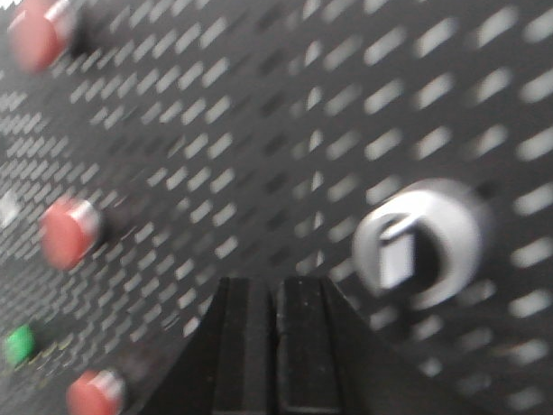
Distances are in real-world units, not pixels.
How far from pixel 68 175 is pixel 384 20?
227 mm

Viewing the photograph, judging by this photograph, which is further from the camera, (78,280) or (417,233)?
(78,280)

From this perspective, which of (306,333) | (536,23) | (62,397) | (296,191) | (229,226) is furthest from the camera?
(62,397)

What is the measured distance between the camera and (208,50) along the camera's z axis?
201 millimetres

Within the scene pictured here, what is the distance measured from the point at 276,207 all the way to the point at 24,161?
0.220m

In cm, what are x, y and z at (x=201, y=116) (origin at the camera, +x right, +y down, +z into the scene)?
(-3.6, -4.3, 21.2)

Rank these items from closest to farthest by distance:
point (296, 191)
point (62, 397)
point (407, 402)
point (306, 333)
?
1. point (407, 402)
2. point (306, 333)
3. point (296, 191)
4. point (62, 397)

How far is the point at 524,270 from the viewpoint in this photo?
0.150 m

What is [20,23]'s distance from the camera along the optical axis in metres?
0.257

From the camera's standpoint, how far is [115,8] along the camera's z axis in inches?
8.87

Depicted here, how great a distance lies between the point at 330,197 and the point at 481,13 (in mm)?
83

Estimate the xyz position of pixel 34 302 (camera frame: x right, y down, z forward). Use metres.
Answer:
(-0.192, 0.075, 0.361)

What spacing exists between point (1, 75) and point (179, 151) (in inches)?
6.96

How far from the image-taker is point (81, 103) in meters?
0.265

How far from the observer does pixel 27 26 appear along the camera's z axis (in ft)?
0.835

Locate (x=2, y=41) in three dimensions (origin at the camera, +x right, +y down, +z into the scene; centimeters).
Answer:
(-18.3, -11.1, 29.7)

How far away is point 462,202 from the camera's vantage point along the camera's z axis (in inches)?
6.01

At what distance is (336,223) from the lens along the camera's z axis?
0.185m

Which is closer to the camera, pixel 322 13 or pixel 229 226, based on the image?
pixel 322 13

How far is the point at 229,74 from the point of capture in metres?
0.197

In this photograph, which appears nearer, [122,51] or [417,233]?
[417,233]

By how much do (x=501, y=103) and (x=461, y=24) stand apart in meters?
0.028

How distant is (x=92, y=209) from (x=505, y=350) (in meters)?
0.231
